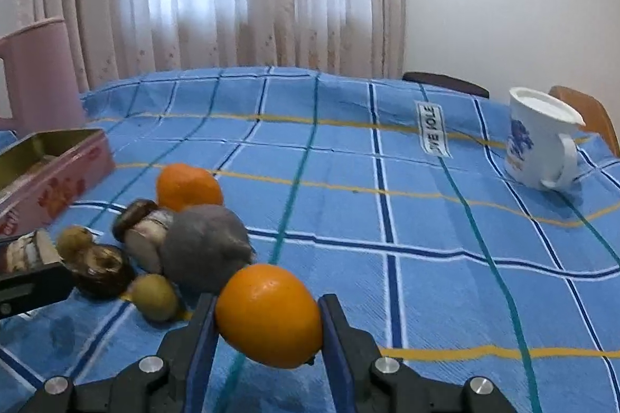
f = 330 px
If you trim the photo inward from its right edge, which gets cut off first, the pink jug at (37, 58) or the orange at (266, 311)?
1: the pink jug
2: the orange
2
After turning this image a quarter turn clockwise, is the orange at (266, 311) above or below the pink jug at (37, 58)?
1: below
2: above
1
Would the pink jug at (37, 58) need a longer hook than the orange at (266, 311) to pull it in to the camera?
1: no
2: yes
2
